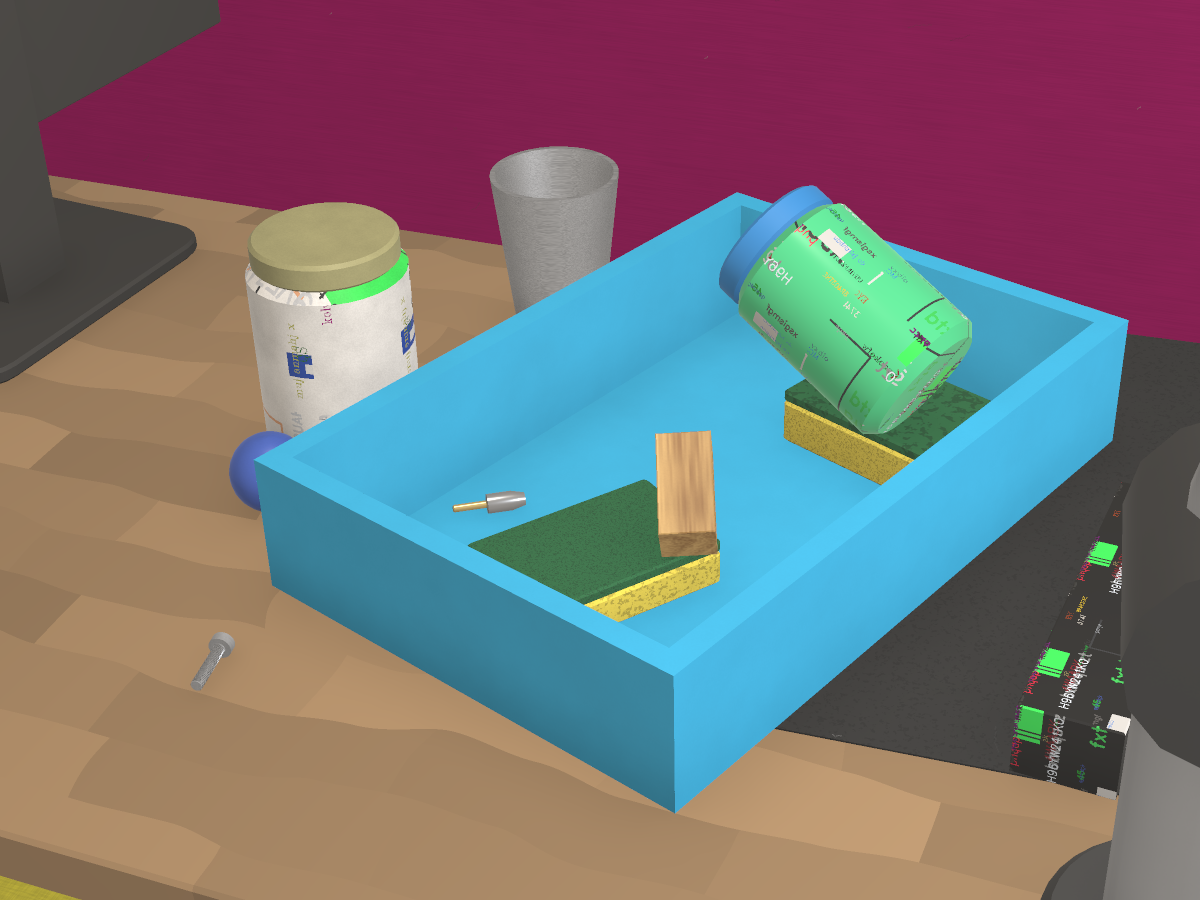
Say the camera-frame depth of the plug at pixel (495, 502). 101.3 cm.
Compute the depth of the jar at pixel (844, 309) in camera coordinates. 96.7 cm.
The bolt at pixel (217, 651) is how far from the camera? 92.0 cm.
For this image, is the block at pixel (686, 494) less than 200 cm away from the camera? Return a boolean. True
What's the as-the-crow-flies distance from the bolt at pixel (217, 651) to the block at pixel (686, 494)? 23.4 cm.
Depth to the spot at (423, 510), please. 102.3 cm.
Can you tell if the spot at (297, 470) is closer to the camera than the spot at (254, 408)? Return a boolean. True
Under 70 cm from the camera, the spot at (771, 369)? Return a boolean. False
